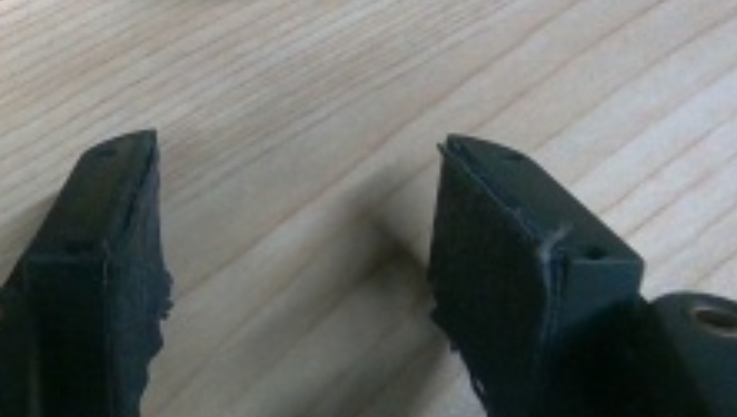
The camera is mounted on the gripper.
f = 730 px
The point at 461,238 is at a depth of 8.9 cm.
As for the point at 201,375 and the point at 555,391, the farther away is the point at 201,375.
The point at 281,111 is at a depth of 12.1 cm.
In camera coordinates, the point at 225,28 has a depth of 12.6 cm.
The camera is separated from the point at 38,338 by 6.3 cm.
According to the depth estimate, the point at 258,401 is 10.1 cm from the camera.
